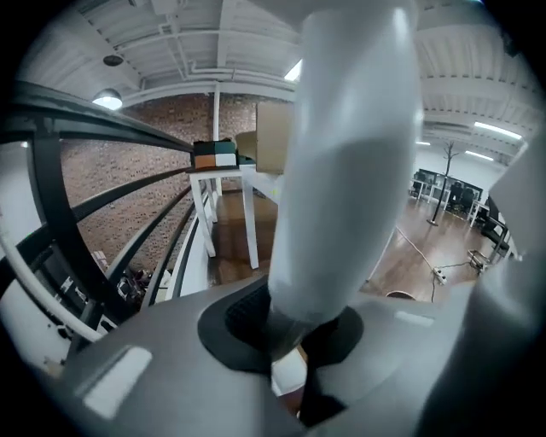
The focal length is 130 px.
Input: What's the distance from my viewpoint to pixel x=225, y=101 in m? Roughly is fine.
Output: 2.1 m or so.
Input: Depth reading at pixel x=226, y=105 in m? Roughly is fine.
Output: I'd say 2.1 m.
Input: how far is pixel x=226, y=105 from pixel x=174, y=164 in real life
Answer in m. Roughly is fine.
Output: About 1.6 m apart.
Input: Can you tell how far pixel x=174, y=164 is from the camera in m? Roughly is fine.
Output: 2.2 m or so.
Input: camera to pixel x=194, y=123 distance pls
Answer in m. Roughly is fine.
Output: I'd estimate 2.0 m.
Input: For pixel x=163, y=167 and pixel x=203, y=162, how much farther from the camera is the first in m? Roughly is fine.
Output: 1.3 m behind.
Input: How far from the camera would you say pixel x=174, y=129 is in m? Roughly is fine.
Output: Close to 1.9 m.
